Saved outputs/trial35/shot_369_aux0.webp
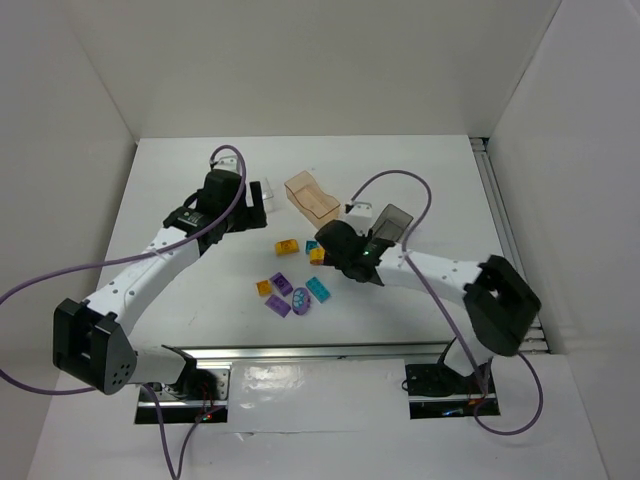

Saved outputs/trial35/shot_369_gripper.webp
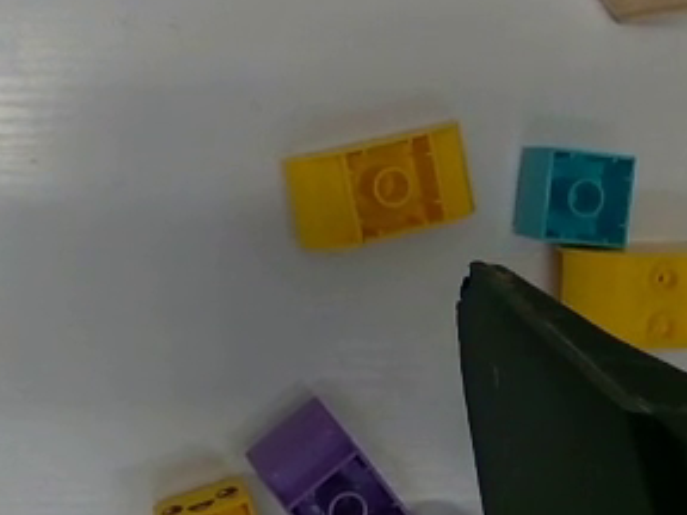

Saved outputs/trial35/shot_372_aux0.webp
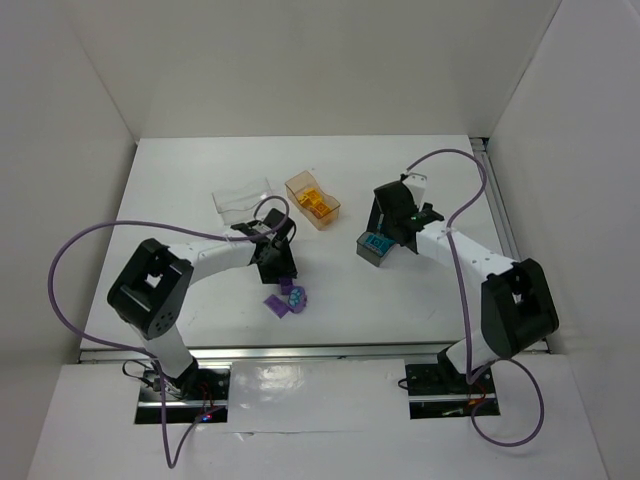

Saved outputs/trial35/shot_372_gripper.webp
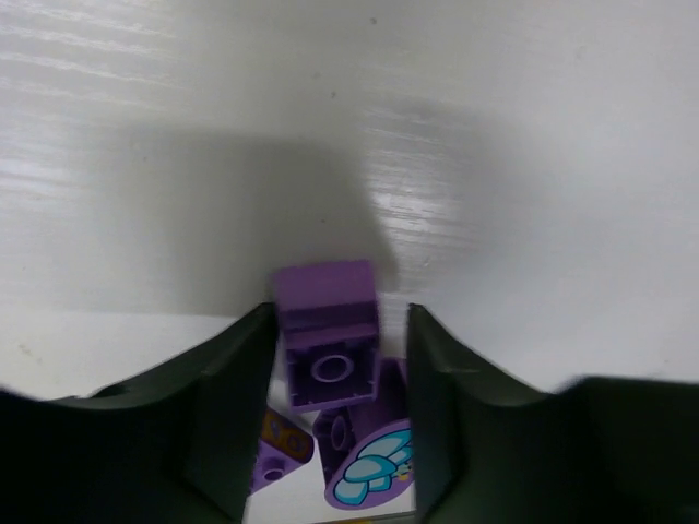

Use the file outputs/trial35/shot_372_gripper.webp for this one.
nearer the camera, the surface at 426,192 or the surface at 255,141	The surface at 255,141.
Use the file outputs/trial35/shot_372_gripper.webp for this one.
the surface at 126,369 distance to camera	148 mm.
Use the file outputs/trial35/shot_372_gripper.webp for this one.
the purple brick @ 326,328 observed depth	129 mm.
